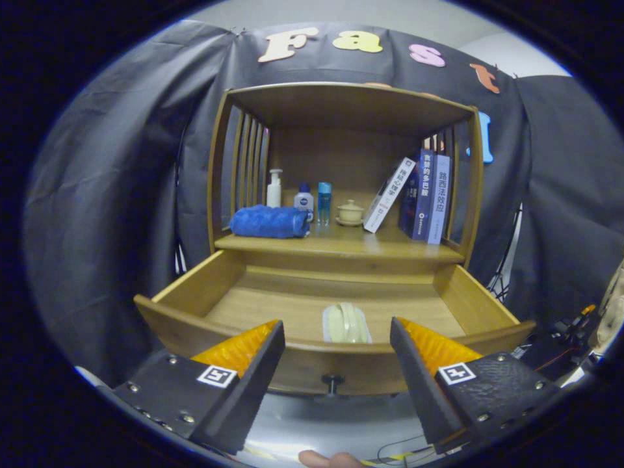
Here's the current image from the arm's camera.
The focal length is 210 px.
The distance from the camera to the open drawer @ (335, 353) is 6.5 in.
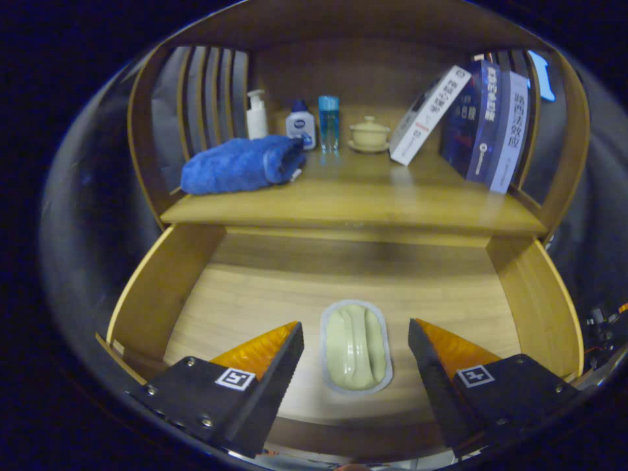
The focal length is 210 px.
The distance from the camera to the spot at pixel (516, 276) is 7.6 in.
